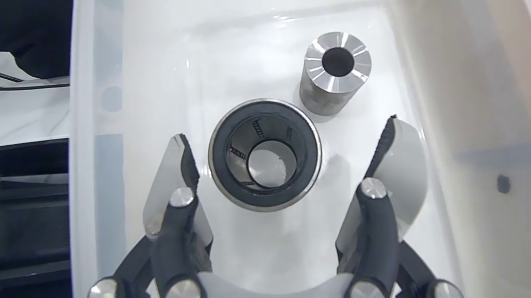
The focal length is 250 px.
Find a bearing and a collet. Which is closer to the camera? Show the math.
Bearing: at (267, 200), depth ~ 10.6 cm
Collet: at (326, 95), depth ~ 14.2 cm
Compare the depths: 10.6 < 14.2
Answer: bearing
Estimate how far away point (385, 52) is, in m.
0.193
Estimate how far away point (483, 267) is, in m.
0.141
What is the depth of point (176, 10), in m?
0.177
